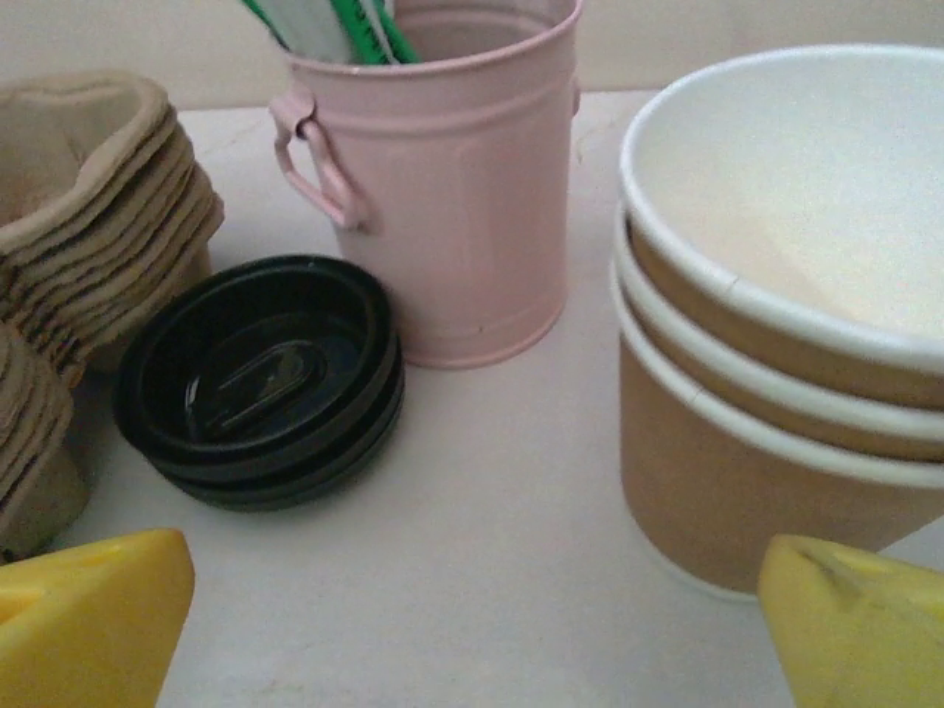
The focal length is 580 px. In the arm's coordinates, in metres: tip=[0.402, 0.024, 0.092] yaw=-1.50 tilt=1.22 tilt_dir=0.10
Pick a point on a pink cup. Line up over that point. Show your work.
Pink cup: at (440, 155)
Going straight down, the gripper lands at: (497, 686)
Gap right in the picture ≈ -0.009 m
Gap up in the picture ≈ 0.110 m
Picture right, in the arm's axes = (cos(yaw), sin(yaw)) = (cos(-1.50), sin(-1.50)) = (0.071, -0.997)
Picture up, in the arm's axes = (-sin(yaw), cos(yaw)) = (0.997, 0.071)
Move = gap right × picture right + gap up × picture up = -0.009 × (0.071, -0.997) + 0.110 × (0.997, 0.071) = (0.109, 0.017) m
Target = tip + move = (0.402, 0.024) + (0.109, 0.017) = (0.511, 0.041) m
Distance to move = √(0.109² + 0.017²) = 0.110 m
Already lined up (within 0.02 m)? 0.110 ≥ 0.02, so no
